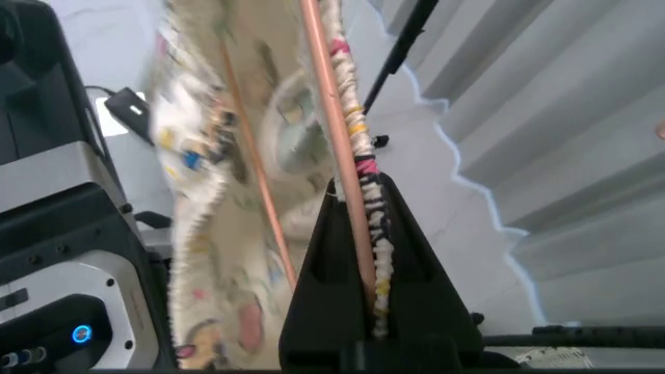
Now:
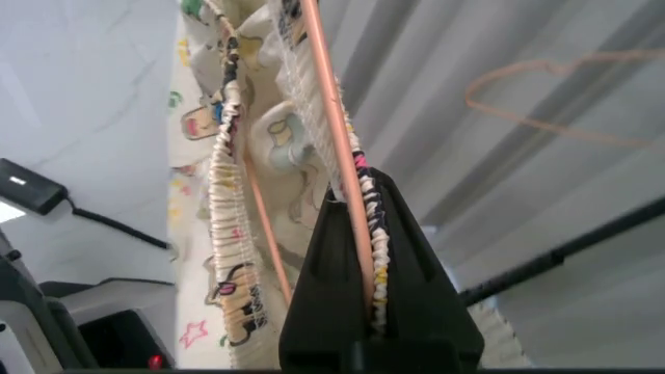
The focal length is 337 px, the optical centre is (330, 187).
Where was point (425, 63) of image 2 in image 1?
[569, 47]
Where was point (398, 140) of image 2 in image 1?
[508, 131]
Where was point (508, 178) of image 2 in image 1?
[642, 204]
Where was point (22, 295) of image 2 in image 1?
[129, 250]
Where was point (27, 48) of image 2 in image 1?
out of view
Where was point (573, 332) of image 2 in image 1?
out of view
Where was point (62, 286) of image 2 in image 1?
[159, 217]
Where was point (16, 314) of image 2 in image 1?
[122, 269]
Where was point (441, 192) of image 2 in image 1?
[545, 199]
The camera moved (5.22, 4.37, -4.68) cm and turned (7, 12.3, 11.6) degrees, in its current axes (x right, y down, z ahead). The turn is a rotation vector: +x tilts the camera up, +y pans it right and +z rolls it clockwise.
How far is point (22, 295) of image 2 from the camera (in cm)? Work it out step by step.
Match in image 1: (129, 250)
Lens distortion: too large to triangulate
Depth ≈ 32.6 cm
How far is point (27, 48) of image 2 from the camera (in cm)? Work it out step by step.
Match in image 1: out of view, so can't triangulate
Depth ≈ 123.7 cm
